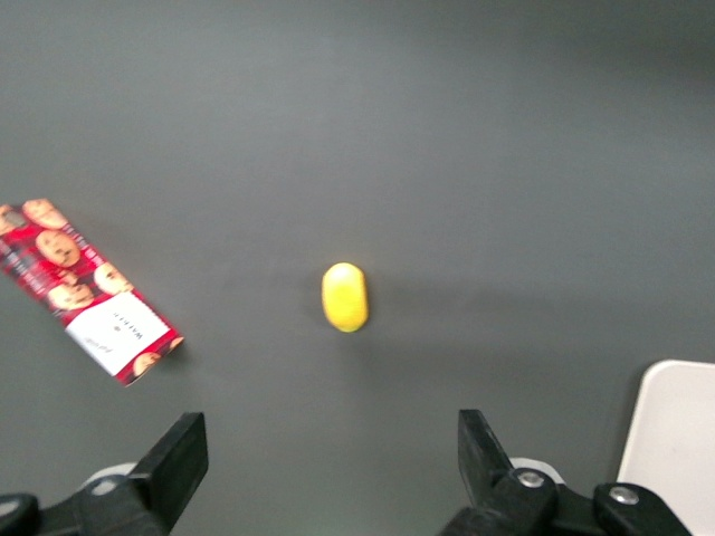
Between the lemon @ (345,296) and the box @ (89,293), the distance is 29.9 cm.
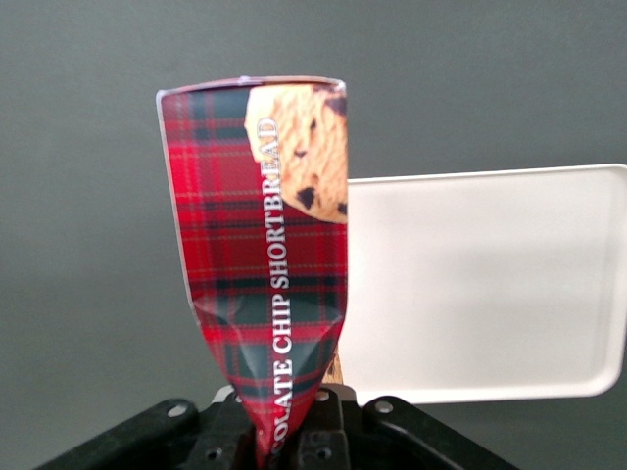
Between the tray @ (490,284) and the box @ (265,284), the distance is 40.8 cm.
